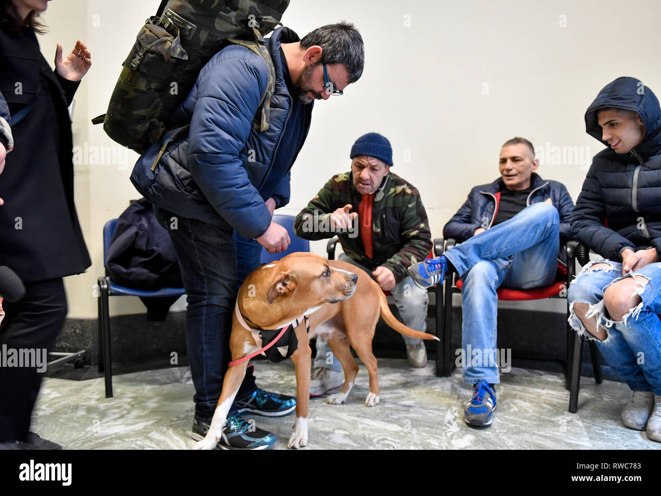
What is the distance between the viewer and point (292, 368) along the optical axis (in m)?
3.30

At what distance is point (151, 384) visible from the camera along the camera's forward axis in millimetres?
2955

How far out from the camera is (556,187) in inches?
126

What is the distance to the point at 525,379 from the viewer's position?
9.90 ft

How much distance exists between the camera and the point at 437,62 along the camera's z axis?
11.9 feet

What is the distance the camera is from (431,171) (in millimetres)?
3702

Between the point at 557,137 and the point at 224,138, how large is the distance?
8.51ft

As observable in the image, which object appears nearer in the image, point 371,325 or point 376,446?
point 376,446

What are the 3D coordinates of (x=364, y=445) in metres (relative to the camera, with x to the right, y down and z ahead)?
(0.14, 0.81, 2.12)

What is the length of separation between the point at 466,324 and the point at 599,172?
3.33 ft

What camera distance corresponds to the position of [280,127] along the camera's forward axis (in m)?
1.88

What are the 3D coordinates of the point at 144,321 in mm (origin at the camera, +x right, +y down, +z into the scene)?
(-1246, 493, 3462)

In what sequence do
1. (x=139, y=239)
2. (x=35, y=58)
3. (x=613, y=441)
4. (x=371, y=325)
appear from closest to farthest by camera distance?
1. (x=35, y=58)
2. (x=613, y=441)
3. (x=371, y=325)
4. (x=139, y=239)

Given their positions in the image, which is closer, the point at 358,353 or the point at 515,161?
the point at 358,353

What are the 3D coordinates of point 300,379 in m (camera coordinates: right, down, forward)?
(-0.12, 0.52, 2.05)

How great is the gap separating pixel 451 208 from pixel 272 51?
2.12m

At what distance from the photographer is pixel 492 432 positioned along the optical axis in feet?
7.40

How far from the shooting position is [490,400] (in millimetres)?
2379

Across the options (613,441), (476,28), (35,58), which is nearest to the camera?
(35,58)

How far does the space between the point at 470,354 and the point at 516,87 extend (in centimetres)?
197

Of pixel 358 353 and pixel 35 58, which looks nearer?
pixel 35 58

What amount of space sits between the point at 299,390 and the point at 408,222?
1362 millimetres

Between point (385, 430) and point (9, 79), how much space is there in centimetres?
198
